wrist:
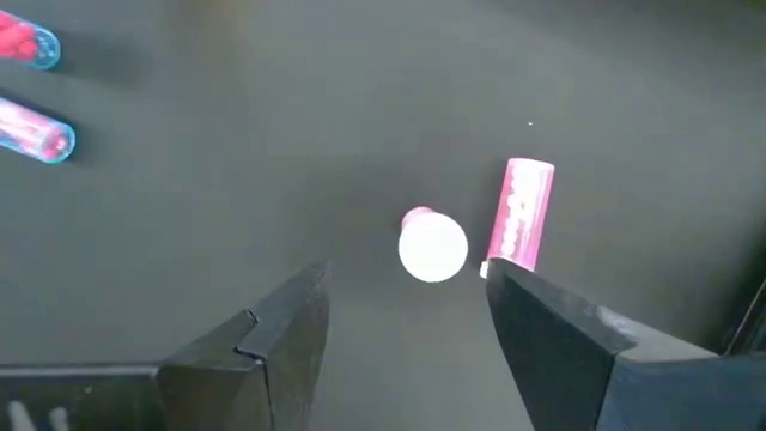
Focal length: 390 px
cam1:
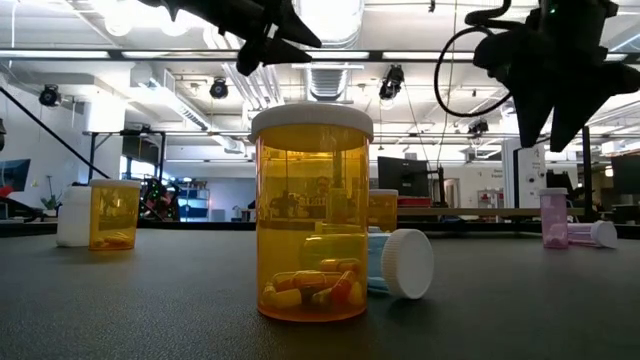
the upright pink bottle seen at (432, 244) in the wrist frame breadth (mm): 26
